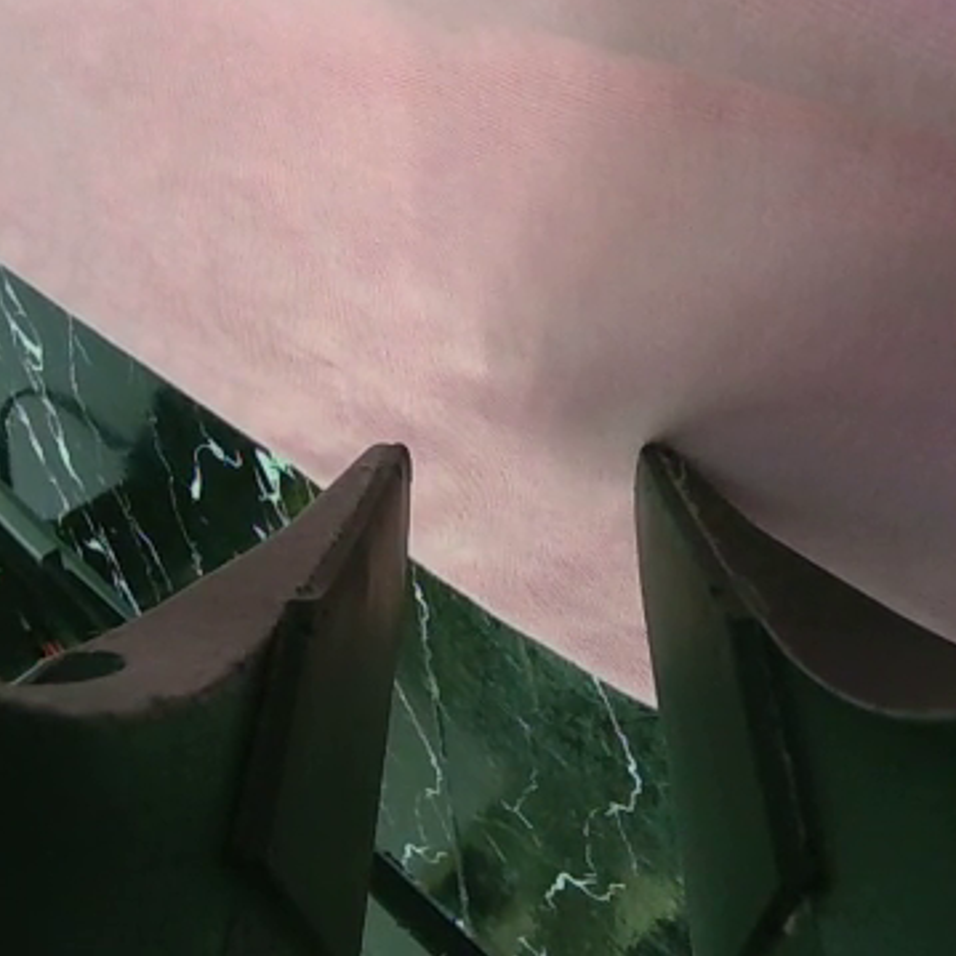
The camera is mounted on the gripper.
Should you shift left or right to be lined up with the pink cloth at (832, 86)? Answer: right
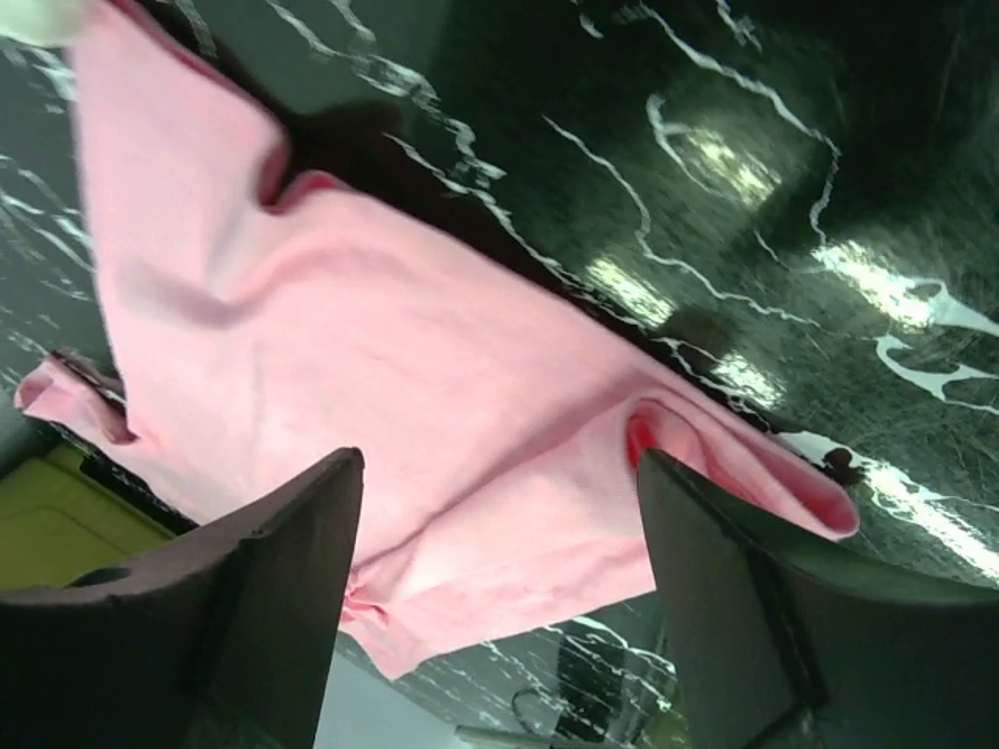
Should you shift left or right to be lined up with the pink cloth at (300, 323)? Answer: left
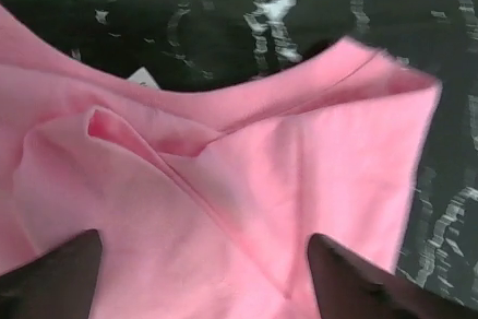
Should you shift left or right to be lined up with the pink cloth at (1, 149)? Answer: left
